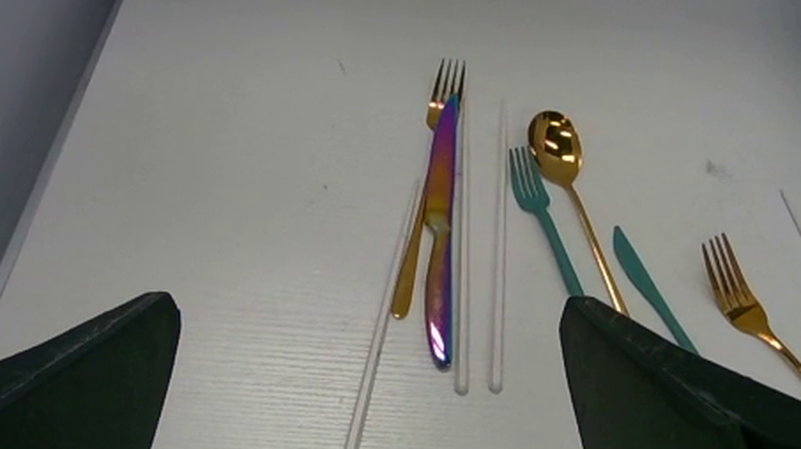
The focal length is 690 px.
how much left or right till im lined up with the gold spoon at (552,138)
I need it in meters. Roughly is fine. right 0.12
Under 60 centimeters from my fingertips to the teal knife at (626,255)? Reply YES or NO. YES
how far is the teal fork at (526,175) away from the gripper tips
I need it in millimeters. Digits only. 362
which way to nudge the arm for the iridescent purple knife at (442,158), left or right right
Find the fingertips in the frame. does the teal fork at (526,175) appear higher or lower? higher
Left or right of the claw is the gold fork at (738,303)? right
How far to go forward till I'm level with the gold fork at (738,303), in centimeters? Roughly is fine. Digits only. 17
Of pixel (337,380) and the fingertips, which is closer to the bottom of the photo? pixel (337,380)
